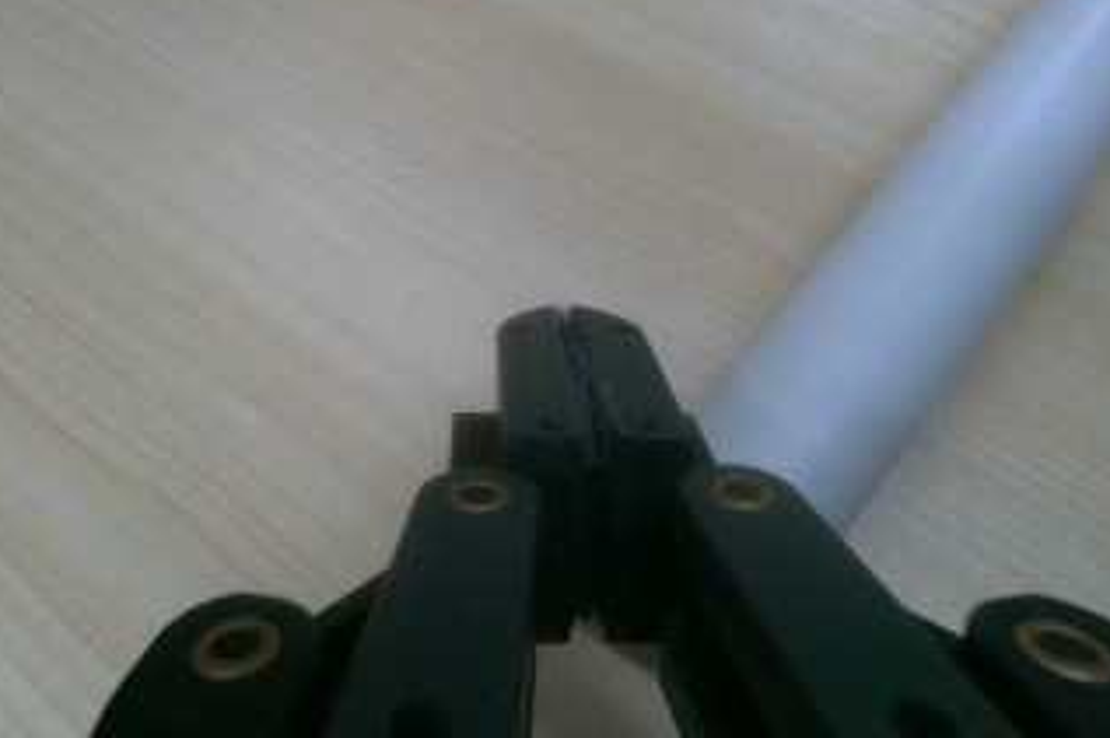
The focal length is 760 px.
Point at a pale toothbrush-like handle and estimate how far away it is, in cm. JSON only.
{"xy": [817, 410], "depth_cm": 10.2}
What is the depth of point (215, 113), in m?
0.15
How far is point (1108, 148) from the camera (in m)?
0.14
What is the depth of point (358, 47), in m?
0.16
